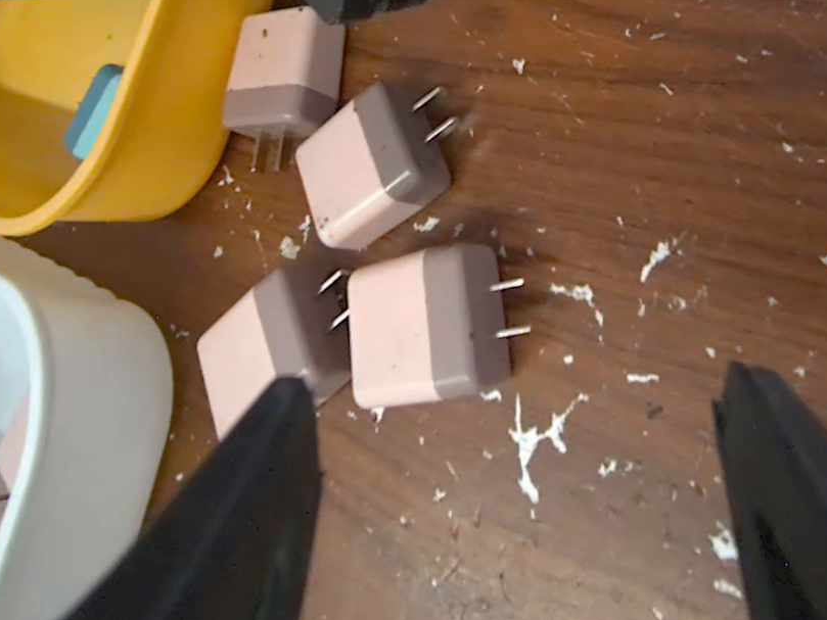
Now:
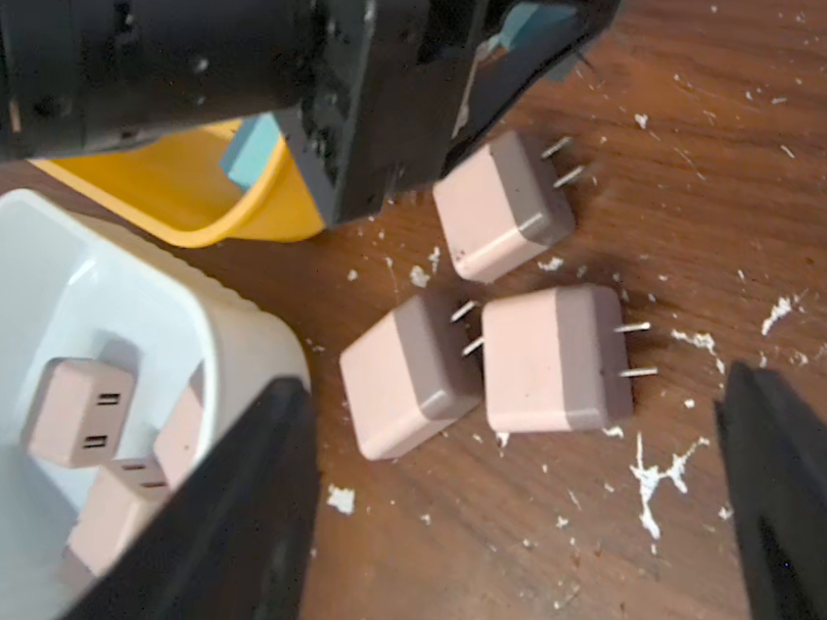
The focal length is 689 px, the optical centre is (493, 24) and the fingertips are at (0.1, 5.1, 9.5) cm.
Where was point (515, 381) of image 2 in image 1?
[382, 352]
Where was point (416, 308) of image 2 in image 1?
[277, 284]
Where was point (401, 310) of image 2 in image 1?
[262, 286]
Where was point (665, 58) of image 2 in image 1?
out of view
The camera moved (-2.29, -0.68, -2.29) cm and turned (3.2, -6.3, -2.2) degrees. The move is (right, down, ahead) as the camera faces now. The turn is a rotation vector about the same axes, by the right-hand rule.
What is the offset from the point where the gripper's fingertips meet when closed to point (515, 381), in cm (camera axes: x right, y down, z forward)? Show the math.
Same point in image 1: (382, 352)
Lens distortion: small
Without the rotation = (382, 352) rotated by (-3.2, 6.3, 2.2) degrees = (443, 393)
Disparity in x = 443 − 515 = -72 px
Pixels from centre = 443 − 493 = -50 px
Depth = (focal length × move right − pixels from centre × move ahead) / disparity = (689 × (-2.29) − (-50) × (-2.29)) / (-72) = (-1577.81 − 114.5) / (-72) = -1692.31 / (-72) = 23.5 cm
Right of the camera ≈ 0.7 cm
Down from the camera ≈ 11.4 cm
From the fingertips = (right, down, depth) − fingertips = (0.7, 11.4, 23.5) − (0.1, 5.1, 9.5) = (0.6, 6.3, 14.0) cm
If I closed now, would that point be between the fingertips? no
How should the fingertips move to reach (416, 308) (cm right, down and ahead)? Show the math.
Same point in image 1: (277, 284)
Lens distortion: small
Without the rotation = (277, 284) rotated by (-3.2, 6.3, 2.2) degrees = (344, 314)
Disparity in x = 344 − 416 = -72 px
Pixels from centre = 344 − 493 = -149 px
Depth = (focal length × move right − pixels from centre × move ahead) / disparity = (689 × (-2.29) − (-149) × (-2.29)) / (-72) = (-1577.81 − 341.21) / (-72) = -1919.02 / (-72) = 26.7 cm
Right of the camera ≈ -3.0 cm
Down from the camera ≈ 10.3 cm
From the fingertips = (right, down, depth) − fingertips = (-3.0, 10.3, 26.7) − (0.1, 5.1, 9.5) = (-3.1, 5.2, 17.2) cm
If I closed now, would that point be between the fingertips? no
